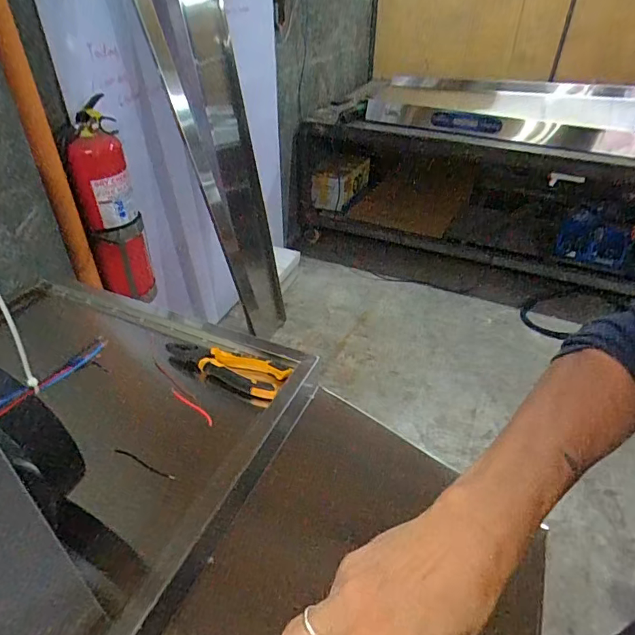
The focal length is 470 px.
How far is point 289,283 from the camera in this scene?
2.401 metres

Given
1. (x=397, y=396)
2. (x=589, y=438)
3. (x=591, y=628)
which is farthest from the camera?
(x=397, y=396)

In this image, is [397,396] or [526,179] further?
[526,179]

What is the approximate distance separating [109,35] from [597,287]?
7.250ft

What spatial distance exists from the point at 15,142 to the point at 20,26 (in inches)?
11.94

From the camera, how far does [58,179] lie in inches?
47.06

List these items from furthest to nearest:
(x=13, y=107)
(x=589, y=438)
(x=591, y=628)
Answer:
(x=591, y=628)
(x=13, y=107)
(x=589, y=438)

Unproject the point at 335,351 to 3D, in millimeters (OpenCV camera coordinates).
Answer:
(79, 151, 2072)

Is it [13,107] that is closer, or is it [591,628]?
[13,107]

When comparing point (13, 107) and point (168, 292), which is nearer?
point (13, 107)

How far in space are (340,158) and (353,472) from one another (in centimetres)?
220.5

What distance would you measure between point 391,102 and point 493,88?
45.2cm

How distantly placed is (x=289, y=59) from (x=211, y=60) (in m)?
0.594

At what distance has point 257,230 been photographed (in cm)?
222.8

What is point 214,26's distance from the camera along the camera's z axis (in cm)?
189.0

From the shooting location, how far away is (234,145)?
213.1cm

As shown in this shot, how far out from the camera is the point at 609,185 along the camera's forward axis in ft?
6.686

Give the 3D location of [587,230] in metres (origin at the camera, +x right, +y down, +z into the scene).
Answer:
(1.266, -0.407, 2.206)

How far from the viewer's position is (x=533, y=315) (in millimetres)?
2203

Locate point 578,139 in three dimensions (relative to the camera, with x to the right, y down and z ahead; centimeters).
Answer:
(107.5, -73.6, 193.7)

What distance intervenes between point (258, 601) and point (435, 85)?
6.712 feet

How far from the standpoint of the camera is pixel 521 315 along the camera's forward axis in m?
2.234

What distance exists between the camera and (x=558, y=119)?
7.253 ft
